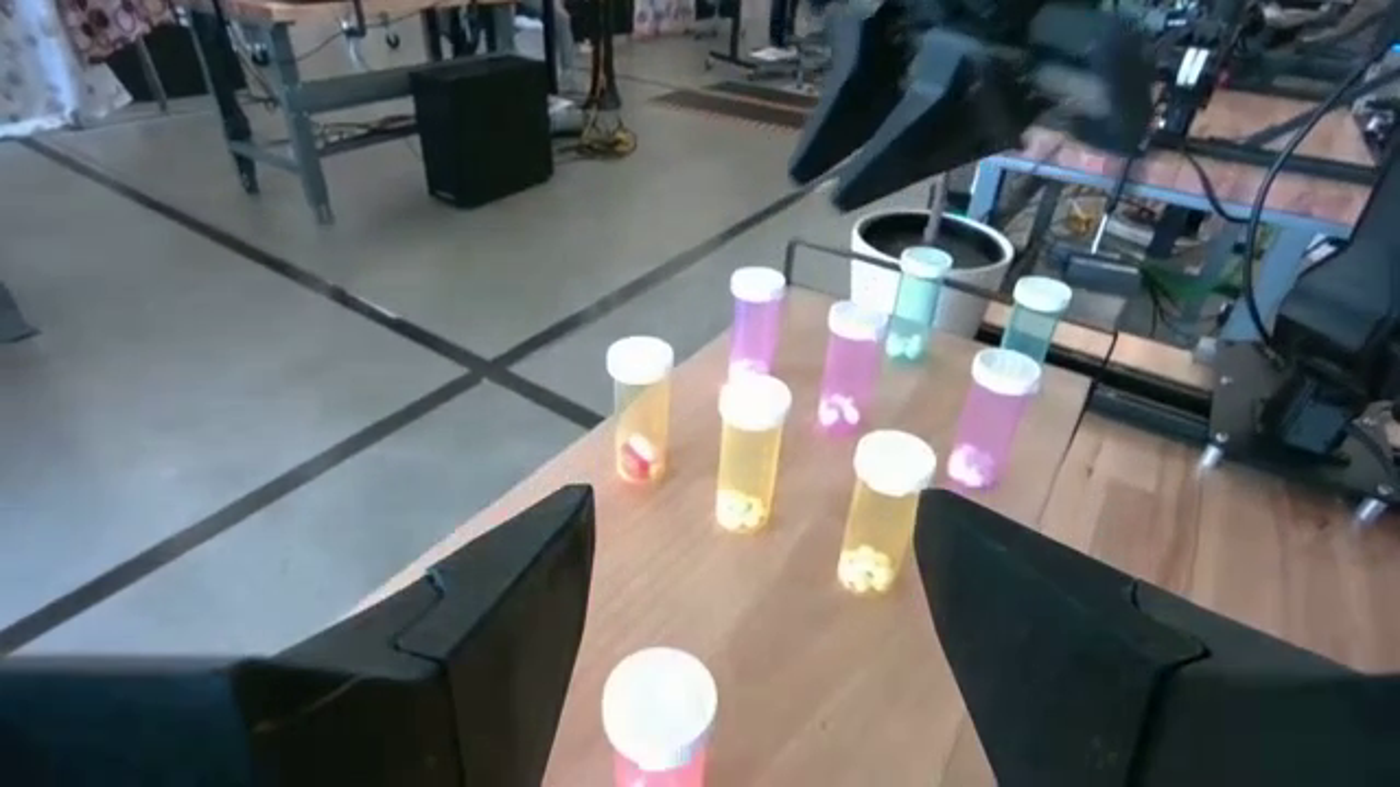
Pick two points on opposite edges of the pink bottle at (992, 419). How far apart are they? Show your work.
True span ≈ 2.4 cm
Opposite edges: (962, 411), (1017, 426)
Span in the image = √((1017 − 962)² + (426 − 411)²) = 57 px
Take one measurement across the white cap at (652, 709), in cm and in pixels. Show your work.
True span ≈ 2.6 cm
Opposite edges: (602, 709), (716, 709)
Span in the image = 716 − 602 = 114 px
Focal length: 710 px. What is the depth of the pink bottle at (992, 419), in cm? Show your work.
Depth = focal length × true span ÷ span in the image = 710 × 2.4 ÷ 57 = 29.9 cm
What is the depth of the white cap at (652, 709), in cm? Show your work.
Depth = focal length × true span ÷ span in the image = 710 × 2.6 ÷ 114 = 16.2 cm
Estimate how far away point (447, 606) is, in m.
0.067
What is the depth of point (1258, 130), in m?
1.430
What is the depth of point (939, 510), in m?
0.101
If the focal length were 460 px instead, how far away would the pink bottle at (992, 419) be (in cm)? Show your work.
Depth = focal length × true span ÷ span in the image = 460 × 2.4 ÷ 57 = 19.4 cm
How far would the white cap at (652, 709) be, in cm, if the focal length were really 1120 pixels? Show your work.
Depth = focal length × true span ÷ span in the image = 1120 × 2.6 ÷ 114 = 25.5 cm
